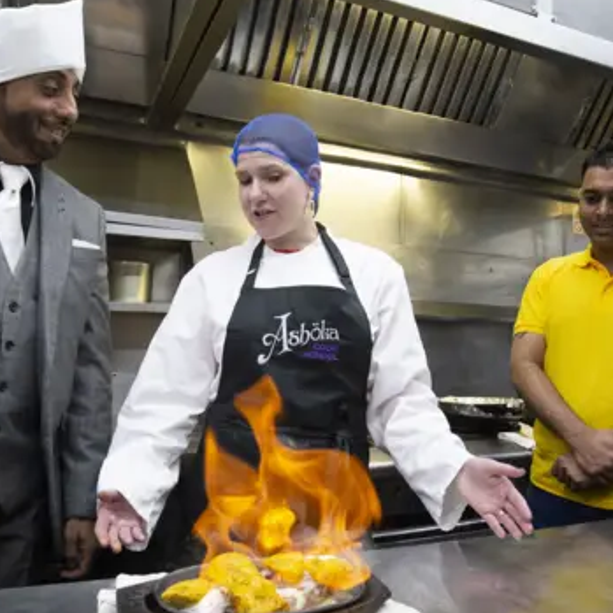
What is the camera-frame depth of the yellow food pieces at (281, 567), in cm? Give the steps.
Edges: (263, 564), (305, 564)
Real size parallel to the image plane ~ 6.7 cm
Apparent size = 305 - 263 = 42 px
Focal length ~ 650 px
Distance from the camera = focal length * real size / apparent size = 650 * 6.7 / 42 = 103.7 cm
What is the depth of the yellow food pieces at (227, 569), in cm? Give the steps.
Edges: (200, 576), (255, 562)
Real size parallel to the image plane ~ 8.7 cm
Apparent size = sqrt((255 - 200)**2 + (576 - 562)**2) = 57 px
Distance from the camera = focal length * real size / apparent size = 650 * 8.7 / 57 = 99.2 cm
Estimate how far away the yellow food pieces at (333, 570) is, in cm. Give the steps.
Edges: (305, 569), (368, 569)
Real size parallel to the image plane ~ 10.0 cm
Apparent size = 368 - 305 = 63 px
Distance from the camera = focal length * real size / apparent size = 650 * 10.0 / 63 = 103.2 cm
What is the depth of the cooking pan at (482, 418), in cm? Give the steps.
Edges: (439, 407), (525, 408)
Real size parallel to the image plane ~ 38.2 cm
Apparent size = sqrt((525 - 439)**2 + (408 - 407)**2) = 86 px
Distance from the camera = focal length * real size / apparent size = 650 * 38.2 / 86 = 288.7 cm
